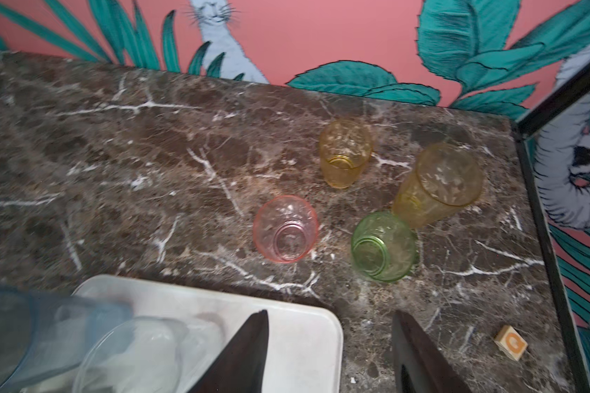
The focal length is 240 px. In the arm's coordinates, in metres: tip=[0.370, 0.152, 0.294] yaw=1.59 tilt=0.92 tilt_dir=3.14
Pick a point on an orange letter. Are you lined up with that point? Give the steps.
Orange letter: at (511, 342)
Going straight down, the gripper lands at: (318, 316)
Offset right in the picture ≈ 0.276 m
Offset up in the picture ≈ -0.032 m
Picture right, in the arm's axes = (cos(yaw), sin(yaw)) = (cos(1.59), sin(1.59)) = (-0.019, 1.000)
Picture up, in the arm's axes = (-sin(yaw), cos(yaw)) = (-1.000, -0.019)
Move = offset right · picture right + offset up · picture up = 0.276 · (-0.019, 1.000) + (-0.032) · (-1.000, -0.019) = (0.027, 0.277) m
New position = tip + move = (0.370, 0.152) + (0.027, 0.277) = (0.397, 0.429) m
Distance to move = √(0.027² + 0.277²) = 0.278 m
Lined up (within 0.02 m)? 0.278 ≥ 0.02, so no
